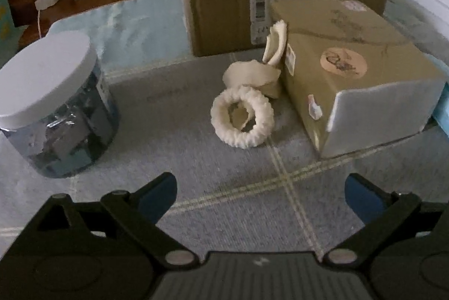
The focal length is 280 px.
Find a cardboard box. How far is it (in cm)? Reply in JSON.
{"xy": [222, 22], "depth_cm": 24.6}
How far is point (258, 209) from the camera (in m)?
0.158
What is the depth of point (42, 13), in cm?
53.3
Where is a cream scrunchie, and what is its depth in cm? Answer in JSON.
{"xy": [236, 138], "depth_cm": 18.4}
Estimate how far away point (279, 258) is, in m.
0.059
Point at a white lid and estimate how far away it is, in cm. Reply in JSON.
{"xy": [49, 71], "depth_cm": 14.1}
